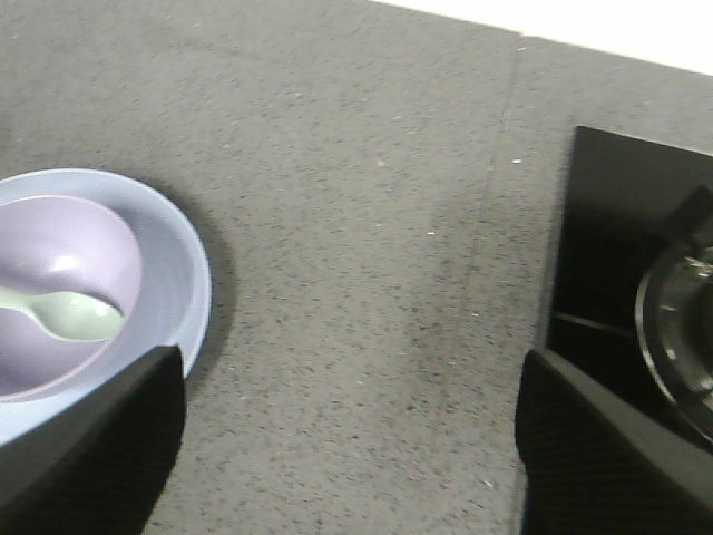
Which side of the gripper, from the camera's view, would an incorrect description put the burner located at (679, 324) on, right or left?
left
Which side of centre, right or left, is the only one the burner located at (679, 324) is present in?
right
